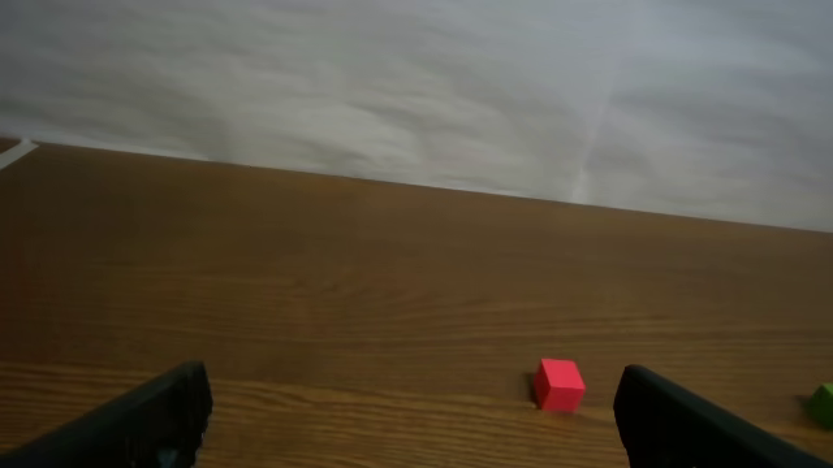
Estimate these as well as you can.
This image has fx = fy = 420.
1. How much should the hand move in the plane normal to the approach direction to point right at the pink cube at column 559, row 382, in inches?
Move the gripper 3.8 in to the right and 6.0 in down.
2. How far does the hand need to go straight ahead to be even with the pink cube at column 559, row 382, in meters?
0.156 m more.
